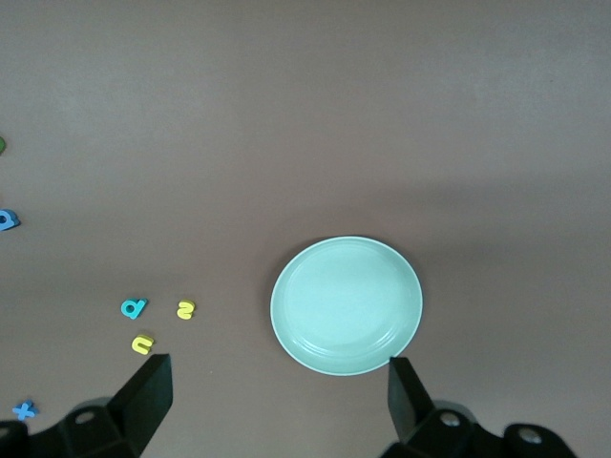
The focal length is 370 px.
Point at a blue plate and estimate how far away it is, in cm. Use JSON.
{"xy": [347, 298], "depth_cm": 49.7}
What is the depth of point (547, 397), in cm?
55.2
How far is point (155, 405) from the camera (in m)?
0.13
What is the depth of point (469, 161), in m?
0.46
